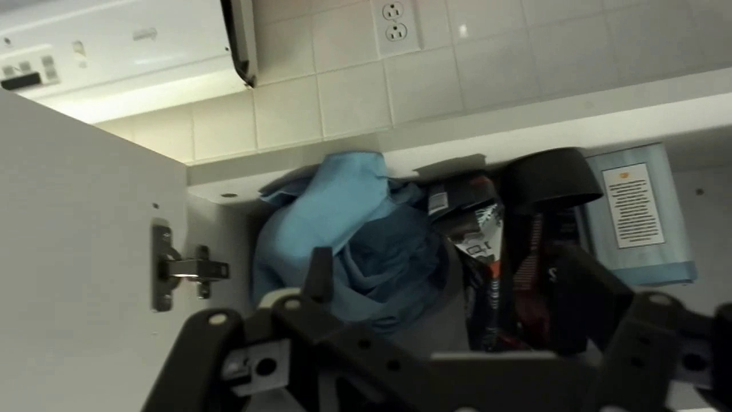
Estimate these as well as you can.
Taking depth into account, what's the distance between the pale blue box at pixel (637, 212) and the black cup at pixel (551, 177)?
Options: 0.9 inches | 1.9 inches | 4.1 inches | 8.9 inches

4.1 inches

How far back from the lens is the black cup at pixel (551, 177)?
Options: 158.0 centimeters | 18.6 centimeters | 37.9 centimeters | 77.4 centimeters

37.9 centimeters

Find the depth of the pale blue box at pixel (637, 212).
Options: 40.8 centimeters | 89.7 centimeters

40.8 centimeters

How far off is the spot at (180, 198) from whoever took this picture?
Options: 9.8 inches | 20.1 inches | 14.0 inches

14.0 inches

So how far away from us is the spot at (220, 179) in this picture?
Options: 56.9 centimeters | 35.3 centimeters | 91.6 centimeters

35.3 centimeters

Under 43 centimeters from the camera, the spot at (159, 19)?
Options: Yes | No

No

